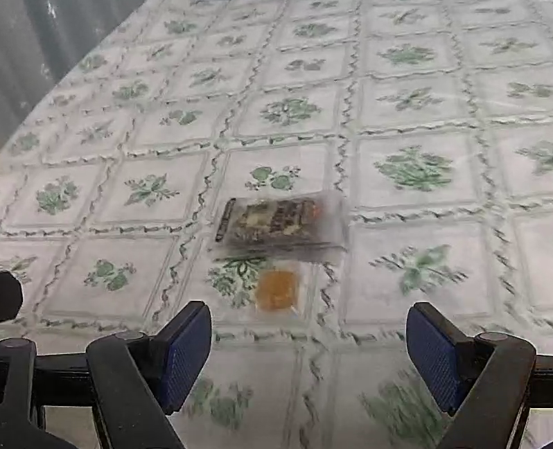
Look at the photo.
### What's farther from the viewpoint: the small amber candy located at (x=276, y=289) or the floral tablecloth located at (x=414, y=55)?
The floral tablecloth.

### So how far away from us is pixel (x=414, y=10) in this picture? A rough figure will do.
About 0.53 meters.

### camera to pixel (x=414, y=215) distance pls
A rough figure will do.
About 0.32 meters.

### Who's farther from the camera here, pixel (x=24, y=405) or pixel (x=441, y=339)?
Pixel (x=441, y=339).

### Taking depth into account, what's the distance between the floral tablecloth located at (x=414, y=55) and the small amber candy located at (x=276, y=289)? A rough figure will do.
About 0.29 meters.

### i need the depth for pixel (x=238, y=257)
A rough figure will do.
About 0.33 meters.

